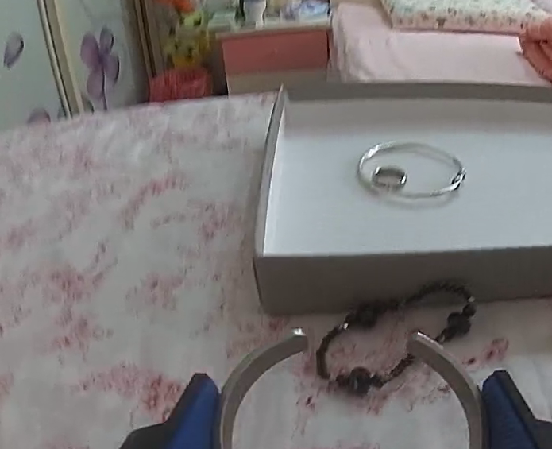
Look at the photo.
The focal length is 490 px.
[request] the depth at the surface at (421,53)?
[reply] roughly 147.2 centimetres
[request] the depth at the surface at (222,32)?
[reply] roughly 191.2 centimetres
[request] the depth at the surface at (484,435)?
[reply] roughly 9.9 centimetres
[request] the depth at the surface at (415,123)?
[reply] roughly 36.3 centimetres
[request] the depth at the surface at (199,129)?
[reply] roughly 40.2 centimetres
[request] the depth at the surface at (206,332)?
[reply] roughly 21.9 centimetres
